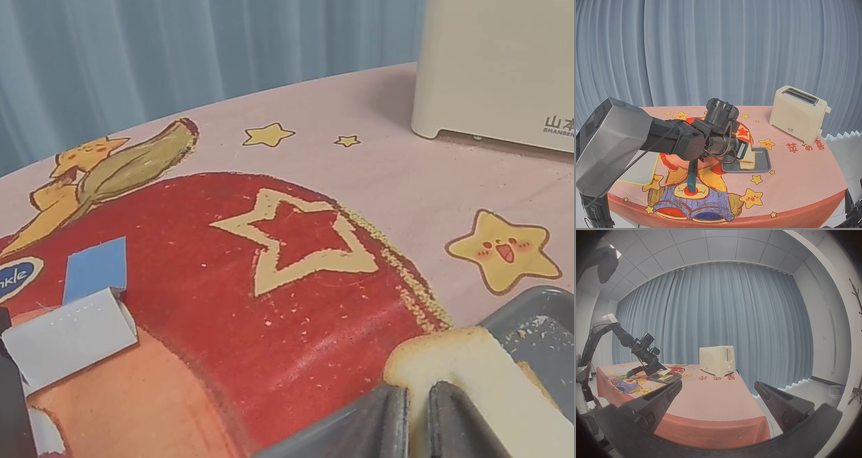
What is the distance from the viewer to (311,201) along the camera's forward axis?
21.9cm

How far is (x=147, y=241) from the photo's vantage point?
0.21 m

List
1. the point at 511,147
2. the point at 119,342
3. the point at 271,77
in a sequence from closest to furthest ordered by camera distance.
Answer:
the point at 119,342 → the point at 511,147 → the point at 271,77

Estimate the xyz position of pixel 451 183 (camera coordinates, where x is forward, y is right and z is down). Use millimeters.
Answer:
(213, 106, -30)

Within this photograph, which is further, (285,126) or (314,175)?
(285,126)

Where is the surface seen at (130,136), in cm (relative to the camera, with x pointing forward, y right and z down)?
(32.6, -14.6, -8.1)

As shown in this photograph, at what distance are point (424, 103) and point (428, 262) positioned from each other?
139mm

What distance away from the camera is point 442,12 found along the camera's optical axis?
194 mm

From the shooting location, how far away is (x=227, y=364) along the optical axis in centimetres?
14.6

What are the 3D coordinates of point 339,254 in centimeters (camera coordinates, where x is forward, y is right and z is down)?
(18.2, 2.6, 1.4)

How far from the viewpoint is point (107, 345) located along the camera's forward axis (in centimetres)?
15.2

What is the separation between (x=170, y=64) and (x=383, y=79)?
0.57m

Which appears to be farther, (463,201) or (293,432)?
(463,201)

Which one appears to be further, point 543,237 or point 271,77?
point 271,77

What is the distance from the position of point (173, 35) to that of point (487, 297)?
2.644ft

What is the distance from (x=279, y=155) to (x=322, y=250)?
0.10 metres

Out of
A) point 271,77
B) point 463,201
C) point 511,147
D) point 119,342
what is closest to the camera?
point 119,342

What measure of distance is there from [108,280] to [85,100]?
71.5cm

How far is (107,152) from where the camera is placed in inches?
12.22

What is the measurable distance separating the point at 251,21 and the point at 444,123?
0.69 m

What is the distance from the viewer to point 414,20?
0.90m

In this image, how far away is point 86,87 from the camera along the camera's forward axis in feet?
2.38

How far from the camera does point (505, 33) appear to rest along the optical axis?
18.0cm
